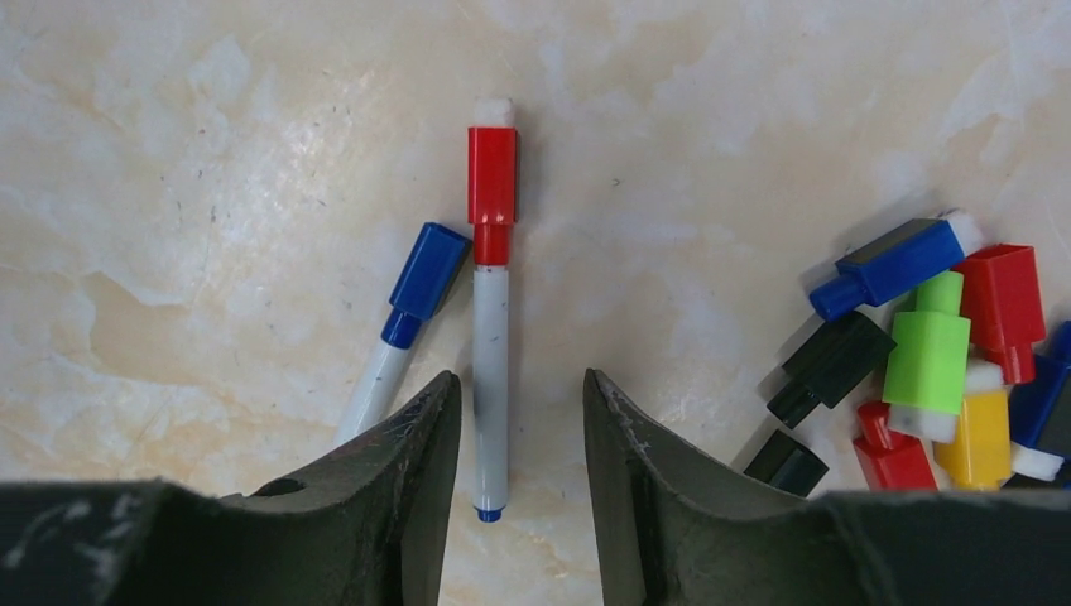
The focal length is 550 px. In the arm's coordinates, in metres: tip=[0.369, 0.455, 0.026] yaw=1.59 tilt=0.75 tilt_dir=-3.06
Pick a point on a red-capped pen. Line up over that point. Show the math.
Red-capped pen: at (491, 366)
Going straight down, the gripper lands at: (522, 378)
Gap right in the picture ≈ -0.008 m
Gap up in the picture ≈ 0.004 m
Picture right, in the arm's axes = (cos(yaw), sin(yaw)) = (cos(1.59), sin(1.59)) = (-0.019, 1.000)
Picture up, in the arm's axes = (-sin(yaw), cos(yaw)) = (-1.000, -0.019)
Move = gap right · picture right + gap up · picture up = -0.008 · (-0.019, 1.000) + 0.004 · (-1.000, -0.019) = (-0.004, -0.008) m
Goal = tip + move = (0.369, 0.455) + (-0.004, -0.008) = (0.365, 0.447) m
Length of the move = √((-0.004)² + (-0.008)²) = 0.009 m
Already lined up (within 0.02 m)? 0.009 < 0.02, so yes
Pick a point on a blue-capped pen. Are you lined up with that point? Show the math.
Blue-capped pen: at (385, 366)
Going straight down, the gripper lands at: (522, 378)
Gap right in the picture ≈ -0.036 m
Gap up in the picture ≈ 0.004 m
Picture right, in the arm's axes = (cos(yaw), sin(yaw)) = (cos(1.59), sin(1.59)) = (-0.019, 1.000)
Picture up, in the arm's axes = (-sin(yaw), cos(yaw)) = (-1.000, -0.019)
Move = gap right · picture right + gap up · picture up = -0.036 · (-0.019, 1.000) + 0.004 · (-1.000, -0.019) = (-0.003, -0.036) m
Goal = tip + move = (0.369, 0.455) + (-0.003, -0.036) = (0.366, 0.419) m
Length of the move = √((-0.003)² + (-0.036)²) = 0.036 m
Lined up (within 0.02 m)? 0.036 ≥ 0.02, so no
